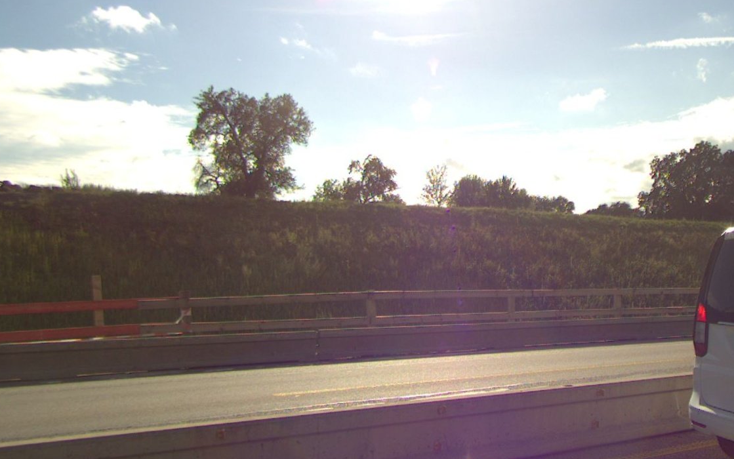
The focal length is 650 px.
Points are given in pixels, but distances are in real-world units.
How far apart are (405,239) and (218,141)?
89.3ft

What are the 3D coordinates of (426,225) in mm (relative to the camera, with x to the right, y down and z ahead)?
(5136, -315, 55072)

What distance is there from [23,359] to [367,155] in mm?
55455

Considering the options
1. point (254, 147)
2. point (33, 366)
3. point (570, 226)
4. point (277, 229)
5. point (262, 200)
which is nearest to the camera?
point (33, 366)

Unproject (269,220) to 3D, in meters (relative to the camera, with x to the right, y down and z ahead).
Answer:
(-7.09, -0.60, 49.64)

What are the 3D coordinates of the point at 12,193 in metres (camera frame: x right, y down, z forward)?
(-22.49, -2.14, 45.36)

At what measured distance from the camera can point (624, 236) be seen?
6326cm

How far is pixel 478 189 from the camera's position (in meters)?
74.1

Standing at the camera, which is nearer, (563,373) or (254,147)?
(563,373)

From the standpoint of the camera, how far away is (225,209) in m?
49.7

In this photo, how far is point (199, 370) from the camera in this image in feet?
31.7

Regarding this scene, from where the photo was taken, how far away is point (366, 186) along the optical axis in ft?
219

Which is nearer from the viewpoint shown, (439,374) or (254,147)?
(439,374)

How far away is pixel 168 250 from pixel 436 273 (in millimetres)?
18622

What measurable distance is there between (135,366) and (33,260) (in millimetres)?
33217

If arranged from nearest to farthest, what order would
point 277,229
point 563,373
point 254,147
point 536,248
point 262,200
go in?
point 563,373 → point 277,229 → point 262,200 → point 536,248 → point 254,147

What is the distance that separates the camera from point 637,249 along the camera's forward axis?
62.1 m

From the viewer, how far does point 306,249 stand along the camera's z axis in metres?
47.5

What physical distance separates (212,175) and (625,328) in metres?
80.2

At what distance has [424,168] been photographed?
75027 millimetres

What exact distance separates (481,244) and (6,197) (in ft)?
111

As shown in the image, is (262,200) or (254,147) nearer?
(262,200)

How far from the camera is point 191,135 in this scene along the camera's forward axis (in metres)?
69.9
